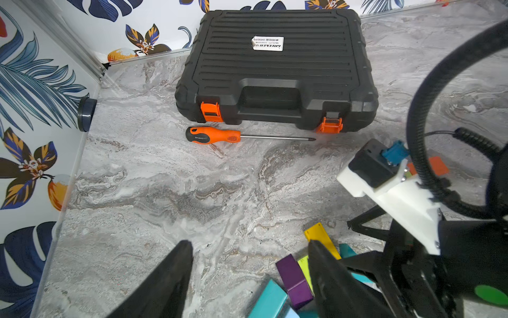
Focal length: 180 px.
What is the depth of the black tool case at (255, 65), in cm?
34.8
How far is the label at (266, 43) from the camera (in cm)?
36.6
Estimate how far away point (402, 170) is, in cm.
15.7
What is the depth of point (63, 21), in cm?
42.2
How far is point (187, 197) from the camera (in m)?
0.329
